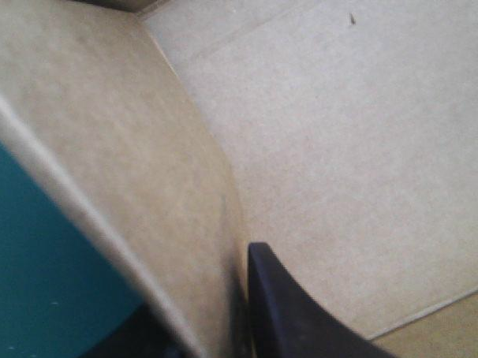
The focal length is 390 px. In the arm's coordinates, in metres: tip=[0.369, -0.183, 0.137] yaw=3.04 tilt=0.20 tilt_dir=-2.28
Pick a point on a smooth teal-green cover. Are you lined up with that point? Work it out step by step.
Smooth teal-green cover: at (49, 297)
Where the gripper would land: (227, 272)
Gap right in the image ≈ -0.071 m
Gap up in the image ≈ -0.030 m
Image right, in the arm's axes = (cos(yaw), sin(yaw)) = (cos(3.04), sin(3.04)) = (-0.995, 0.101)
Image up, in the arm's axes = (-sin(yaw), cos(yaw)) = (-0.101, -0.995)
Move = gap right * image right + gap up * image up = -0.071 * (-0.995, 0.101) + (-0.030) * (-0.101, -0.995) = (0.074, 0.023) m
Target = tip + move = (0.369, -0.183) + (0.074, 0.023) = (0.443, -0.160) m
Distance to move = sqrt(0.074^2 + 0.023^2) = 0.077 m
Lined up (within 0.02 m)? 0.077 >= 0.02, so no
